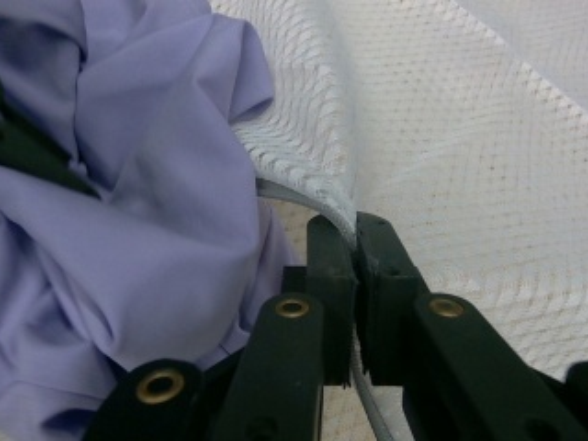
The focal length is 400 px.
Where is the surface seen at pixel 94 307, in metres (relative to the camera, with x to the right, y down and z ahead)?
(-0.043, 0.019, 0.087)

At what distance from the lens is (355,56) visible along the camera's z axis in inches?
8.76

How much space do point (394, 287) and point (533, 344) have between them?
0.138 meters

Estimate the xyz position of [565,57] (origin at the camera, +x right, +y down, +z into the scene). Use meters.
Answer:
(0.168, -0.101, 0.239)

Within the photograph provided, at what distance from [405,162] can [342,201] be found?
11.2 cm

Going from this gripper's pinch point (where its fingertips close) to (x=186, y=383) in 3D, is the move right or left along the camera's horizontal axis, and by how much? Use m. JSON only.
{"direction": "left", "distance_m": 0.029}

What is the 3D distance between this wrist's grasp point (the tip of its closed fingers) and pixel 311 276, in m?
0.036

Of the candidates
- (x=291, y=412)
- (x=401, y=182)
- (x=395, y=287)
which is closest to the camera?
(x=291, y=412)

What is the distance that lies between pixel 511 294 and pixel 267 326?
154 mm

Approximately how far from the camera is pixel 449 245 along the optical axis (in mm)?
187

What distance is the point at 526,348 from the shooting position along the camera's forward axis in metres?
0.171

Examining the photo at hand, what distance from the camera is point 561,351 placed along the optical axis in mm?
172

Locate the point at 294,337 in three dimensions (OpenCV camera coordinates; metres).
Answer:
(0.000, 0.019, 0.064)

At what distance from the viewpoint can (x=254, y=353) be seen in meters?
0.060

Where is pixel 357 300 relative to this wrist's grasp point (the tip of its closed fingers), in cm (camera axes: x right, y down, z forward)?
(0.1, 1.1, -2.5)

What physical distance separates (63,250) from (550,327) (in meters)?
0.191

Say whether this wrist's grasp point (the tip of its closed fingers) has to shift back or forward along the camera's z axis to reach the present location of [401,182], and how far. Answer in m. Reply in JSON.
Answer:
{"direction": "forward", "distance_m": 0.086}

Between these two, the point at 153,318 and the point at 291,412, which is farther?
the point at 153,318

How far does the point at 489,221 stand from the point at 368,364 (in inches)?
5.64

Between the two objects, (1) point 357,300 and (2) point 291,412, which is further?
(1) point 357,300

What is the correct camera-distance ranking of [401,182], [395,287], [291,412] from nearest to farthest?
[291,412] < [395,287] < [401,182]

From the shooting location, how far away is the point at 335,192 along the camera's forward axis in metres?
0.106

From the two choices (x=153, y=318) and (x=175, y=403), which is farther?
(x=153, y=318)

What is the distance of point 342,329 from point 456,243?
129 millimetres

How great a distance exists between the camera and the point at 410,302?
0.073 m

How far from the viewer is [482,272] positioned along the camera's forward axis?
0.182 meters

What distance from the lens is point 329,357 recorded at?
0.256ft
